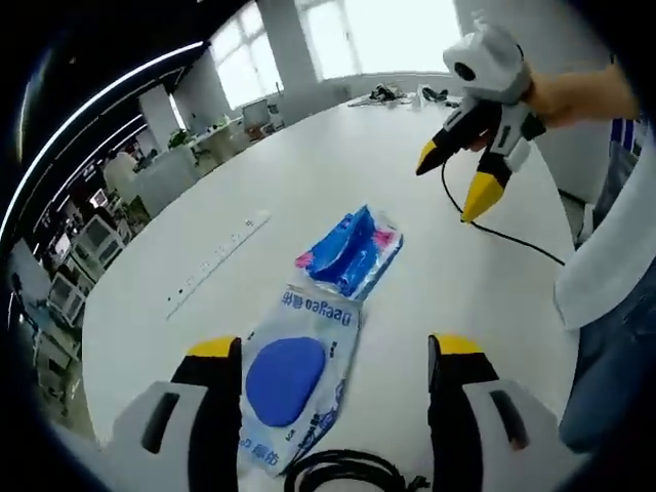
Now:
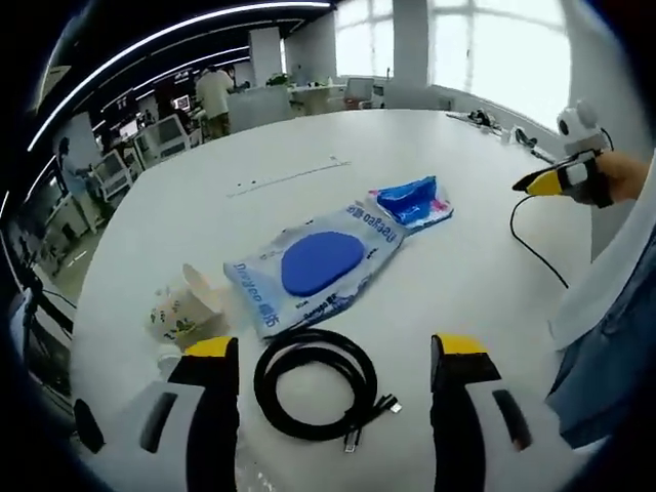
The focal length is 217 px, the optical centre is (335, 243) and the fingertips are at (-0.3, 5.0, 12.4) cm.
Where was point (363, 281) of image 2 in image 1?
[338, 389]
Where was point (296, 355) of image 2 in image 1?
[312, 478]
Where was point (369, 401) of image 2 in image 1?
[399, 488]
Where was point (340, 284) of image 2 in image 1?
[317, 398]
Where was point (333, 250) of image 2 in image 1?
[291, 361]
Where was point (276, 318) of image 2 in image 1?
[275, 455]
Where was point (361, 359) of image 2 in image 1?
[374, 459]
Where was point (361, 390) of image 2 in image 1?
[387, 484]
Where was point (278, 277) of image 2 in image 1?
[252, 414]
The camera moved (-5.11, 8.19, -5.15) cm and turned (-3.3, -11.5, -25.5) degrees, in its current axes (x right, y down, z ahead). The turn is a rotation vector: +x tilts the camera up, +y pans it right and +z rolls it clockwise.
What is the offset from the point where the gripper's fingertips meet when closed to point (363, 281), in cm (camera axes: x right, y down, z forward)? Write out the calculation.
In image 1: (338, 389)
Lens distortion: too large to triangulate
Depth ≈ 23.0 cm
Right of the camera = (x - centre x) × depth / focal length = (363 - 335) × 23.0 / 217 = 3.0 cm
Down from the camera = (y - centre y) × depth / focal length = (281 - 243) × 23.0 / 217 = 4.0 cm
From the fingertips = (right, down, depth) - fingertips = (3.0, 4.0, 23.0) - (-0.3, 5.0, 12.4) = (3.3, -1.0, 10.6) cm
Between the fingers? no
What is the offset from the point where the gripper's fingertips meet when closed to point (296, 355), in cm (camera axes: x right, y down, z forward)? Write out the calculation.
In image 1: (312, 478)
Lens distortion: too large to triangulate
Depth ≈ 18.0 cm
Right of the camera ≈ -3.6 cm
Down from the camera ≈ 10.4 cm
From the fingertips = (right, down, depth) - fingertips = (-3.6, 10.4, 18.0) - (-0.3, 5.0, 12.4) = (-3.3, 5.4, 5.6) cm
Between the fingers? no
